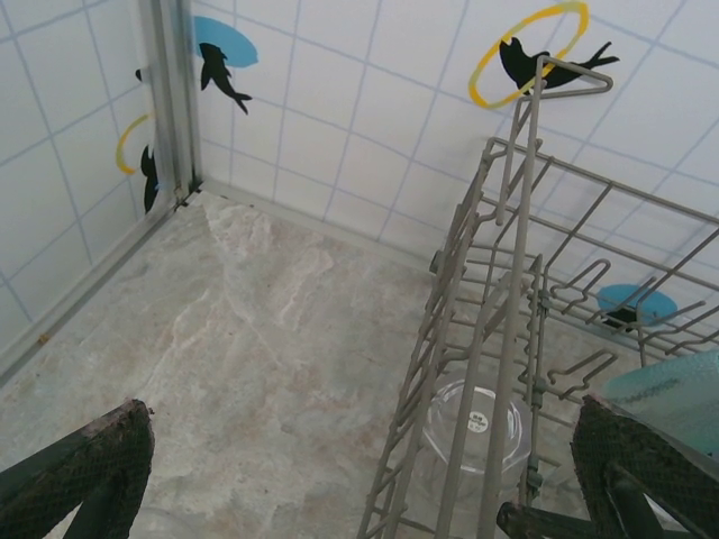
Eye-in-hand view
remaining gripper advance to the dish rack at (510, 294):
3.4 inches
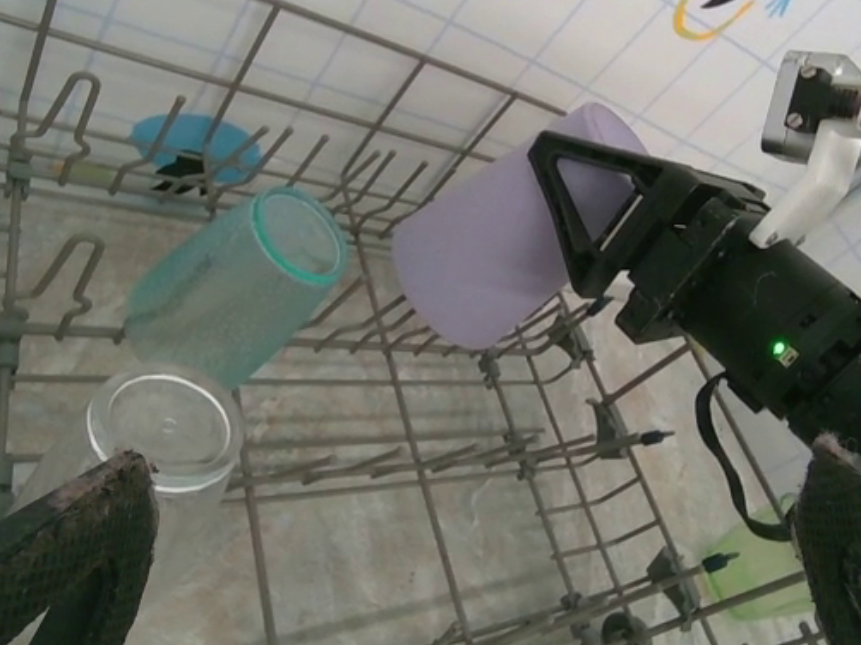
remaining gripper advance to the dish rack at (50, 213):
12.0 inches
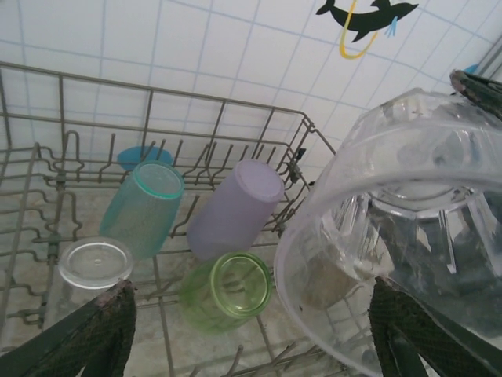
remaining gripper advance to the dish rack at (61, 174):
12.5 inches
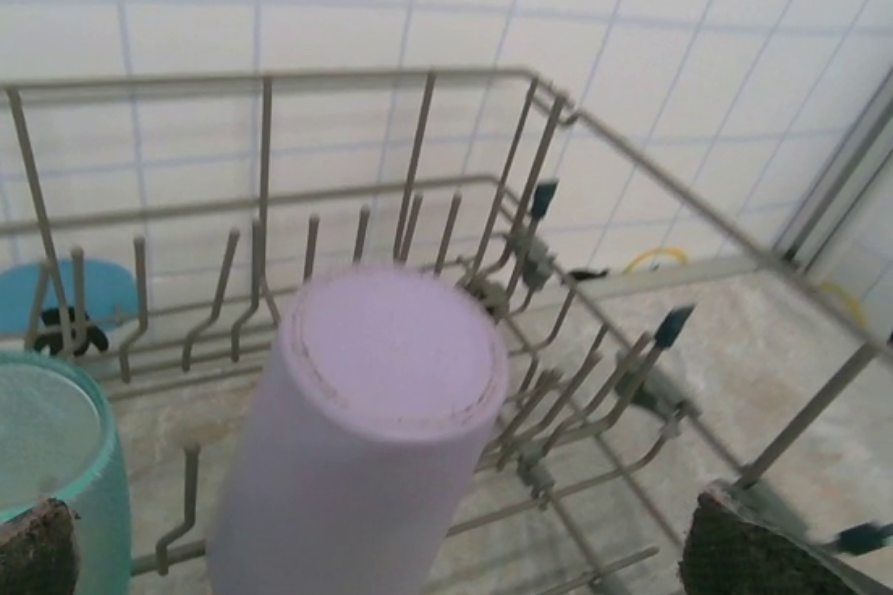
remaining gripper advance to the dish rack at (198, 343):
10.3 inches
